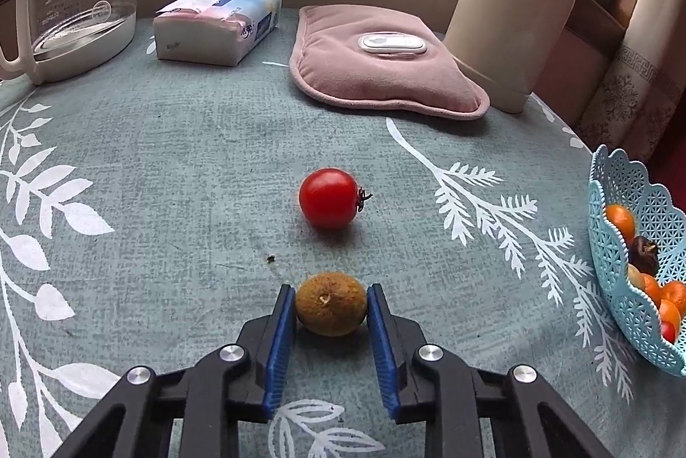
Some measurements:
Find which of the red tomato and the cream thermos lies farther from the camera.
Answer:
The cream thermos
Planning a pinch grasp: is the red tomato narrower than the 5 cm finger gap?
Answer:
Yep
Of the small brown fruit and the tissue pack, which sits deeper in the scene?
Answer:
The tissue pack
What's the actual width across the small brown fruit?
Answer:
2.6 cm
